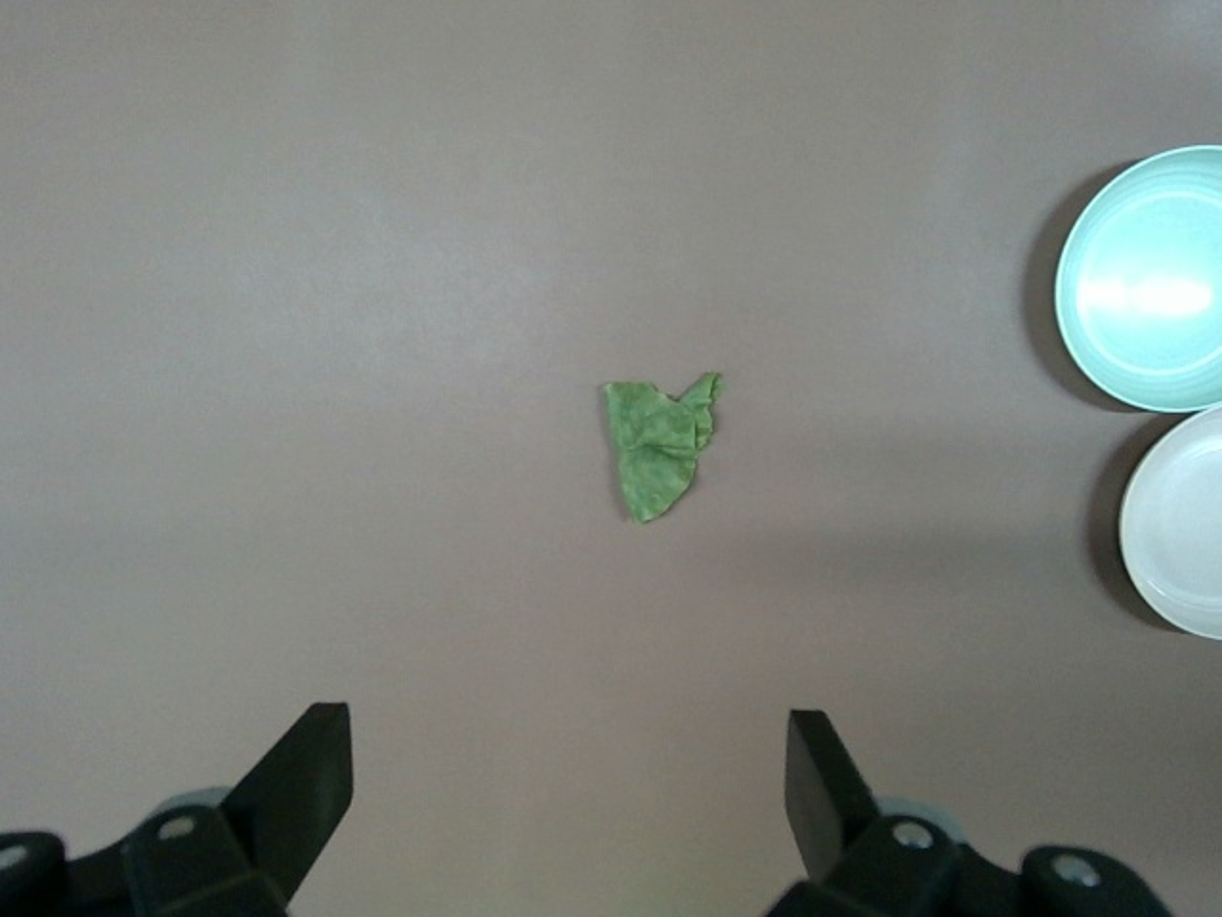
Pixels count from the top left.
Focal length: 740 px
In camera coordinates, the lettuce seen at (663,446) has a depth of 24 inches.
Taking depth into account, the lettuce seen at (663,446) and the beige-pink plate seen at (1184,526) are 17 inches apart.
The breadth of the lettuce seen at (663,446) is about 3 inches.
